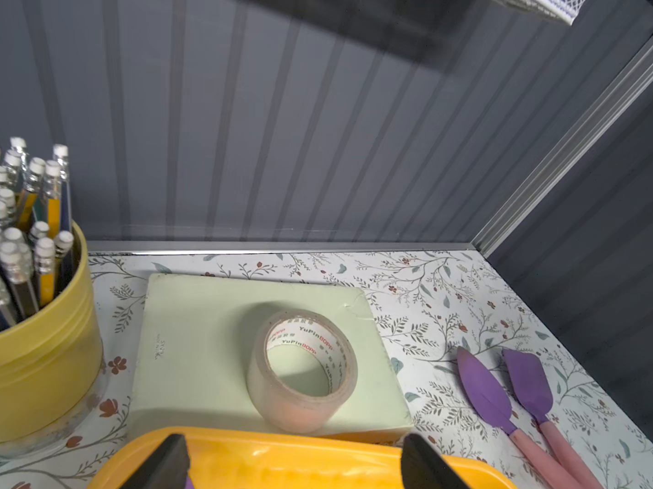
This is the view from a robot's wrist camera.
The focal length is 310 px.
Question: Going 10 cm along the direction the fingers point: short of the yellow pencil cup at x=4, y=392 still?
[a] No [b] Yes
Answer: a

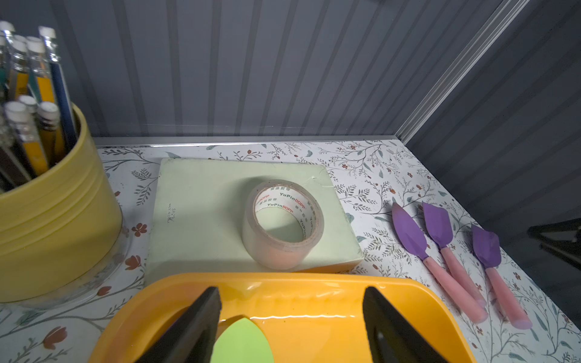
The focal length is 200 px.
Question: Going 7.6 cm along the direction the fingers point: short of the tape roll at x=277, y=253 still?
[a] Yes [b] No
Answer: a

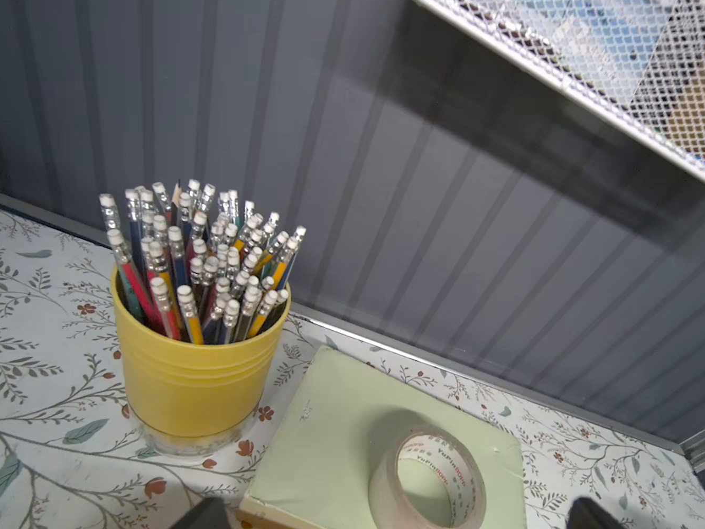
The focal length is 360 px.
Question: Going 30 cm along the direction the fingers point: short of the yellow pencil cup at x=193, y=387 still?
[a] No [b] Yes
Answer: a

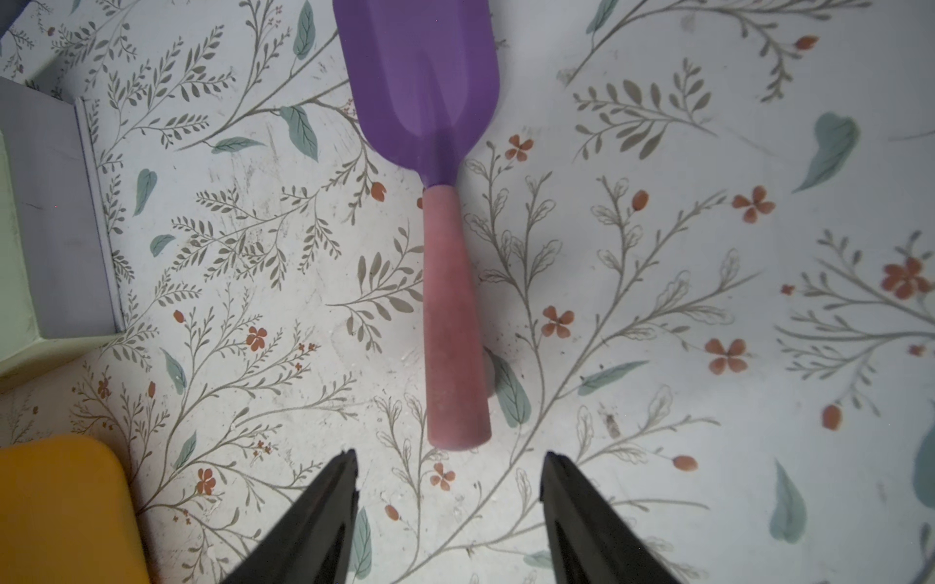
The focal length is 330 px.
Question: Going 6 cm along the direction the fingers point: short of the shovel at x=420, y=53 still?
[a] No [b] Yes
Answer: b

